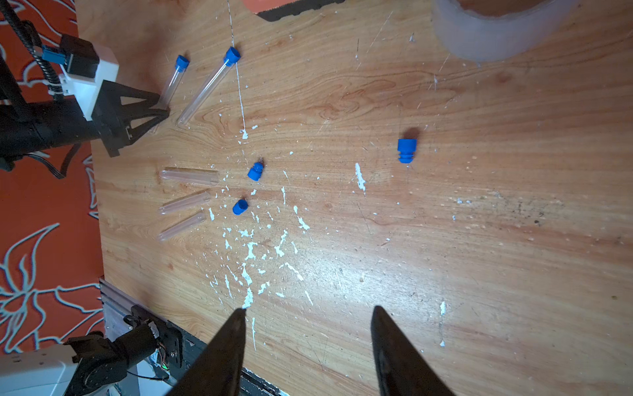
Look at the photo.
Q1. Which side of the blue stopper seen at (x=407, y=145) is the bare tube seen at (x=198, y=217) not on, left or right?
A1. Right

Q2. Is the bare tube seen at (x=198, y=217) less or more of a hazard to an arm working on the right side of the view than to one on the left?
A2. Less

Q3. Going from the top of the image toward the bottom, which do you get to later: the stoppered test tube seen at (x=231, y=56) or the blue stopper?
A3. The blue stopper

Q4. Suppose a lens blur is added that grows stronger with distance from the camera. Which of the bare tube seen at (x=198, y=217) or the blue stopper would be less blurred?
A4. The blue stopper

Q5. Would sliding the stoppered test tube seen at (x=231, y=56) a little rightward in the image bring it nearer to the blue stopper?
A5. Yes

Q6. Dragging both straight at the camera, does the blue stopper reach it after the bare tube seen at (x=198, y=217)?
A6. No

